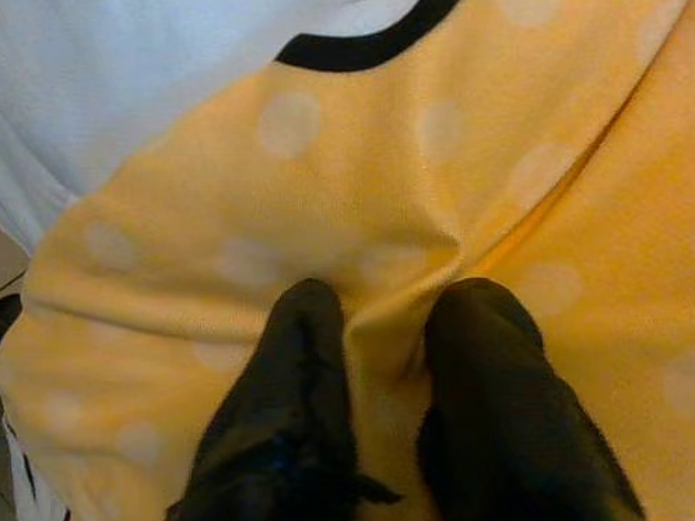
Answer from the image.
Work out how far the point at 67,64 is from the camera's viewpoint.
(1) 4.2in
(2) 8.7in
(1) 4.2in
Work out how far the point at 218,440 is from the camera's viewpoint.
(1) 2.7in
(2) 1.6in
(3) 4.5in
(1) 2.7in
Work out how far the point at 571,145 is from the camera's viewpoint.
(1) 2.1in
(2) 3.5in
(2) 3.5in
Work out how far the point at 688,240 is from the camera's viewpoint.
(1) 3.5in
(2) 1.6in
(1) 3.5in
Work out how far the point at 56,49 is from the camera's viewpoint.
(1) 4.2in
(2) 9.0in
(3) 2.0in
(1) 4.2in
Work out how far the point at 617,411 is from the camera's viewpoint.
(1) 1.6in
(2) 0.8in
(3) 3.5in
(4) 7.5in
(3) 3.5in
